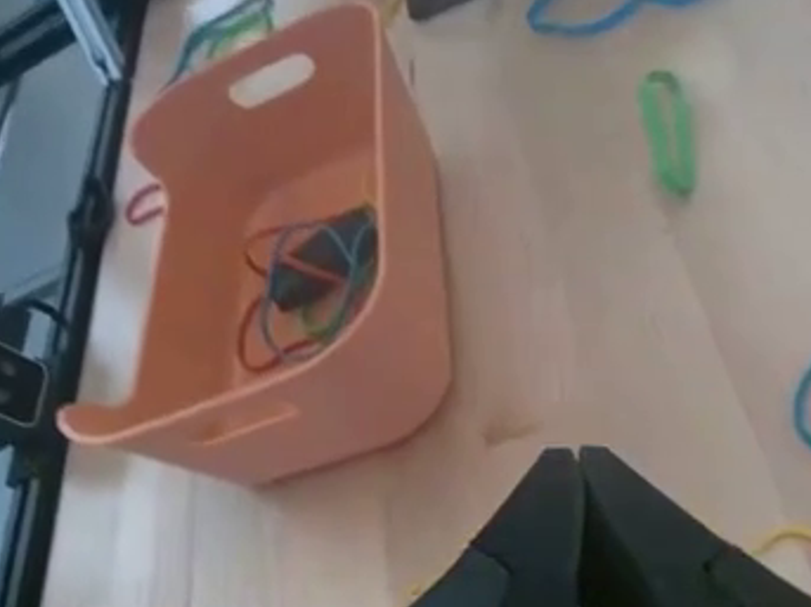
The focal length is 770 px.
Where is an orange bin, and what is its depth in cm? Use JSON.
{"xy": [263, 164], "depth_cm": 40.4}
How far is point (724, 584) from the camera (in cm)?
7.1
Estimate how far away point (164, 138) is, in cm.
37.8
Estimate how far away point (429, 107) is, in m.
0.42
